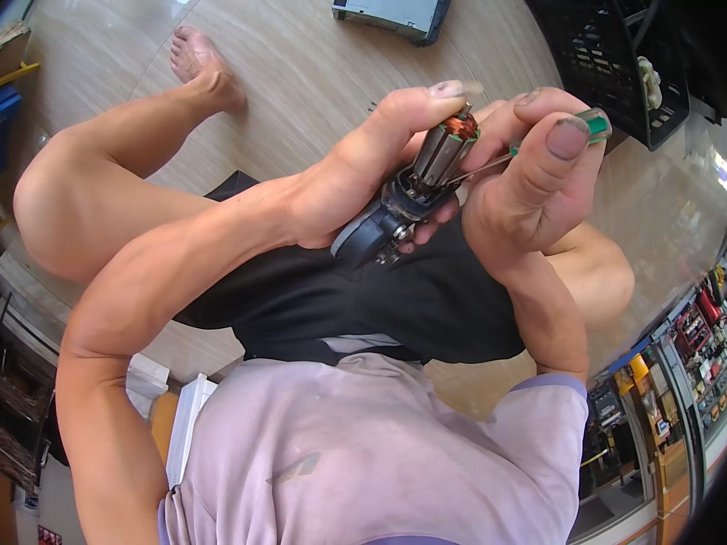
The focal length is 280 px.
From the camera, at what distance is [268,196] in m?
0.150

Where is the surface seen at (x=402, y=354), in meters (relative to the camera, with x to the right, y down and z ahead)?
(0.064, 0.130, 0.432)

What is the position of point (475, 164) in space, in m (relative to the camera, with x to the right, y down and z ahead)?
(0.058, -0.055, 0.127)

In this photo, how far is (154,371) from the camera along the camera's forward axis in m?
0.968

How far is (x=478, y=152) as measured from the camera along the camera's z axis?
0.402 ft

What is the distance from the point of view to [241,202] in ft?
0.498

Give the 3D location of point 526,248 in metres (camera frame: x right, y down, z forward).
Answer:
(0.087, -0.013, 0.130)

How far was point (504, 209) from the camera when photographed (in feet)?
0.388

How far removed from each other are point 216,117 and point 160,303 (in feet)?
1.536

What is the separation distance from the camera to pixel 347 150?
12.3 cm

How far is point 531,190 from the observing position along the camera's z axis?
0.099 metres

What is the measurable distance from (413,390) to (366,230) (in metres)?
0.266

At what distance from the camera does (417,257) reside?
375mm

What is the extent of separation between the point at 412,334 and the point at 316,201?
0.926 ft

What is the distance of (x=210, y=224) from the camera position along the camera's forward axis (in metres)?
0.152
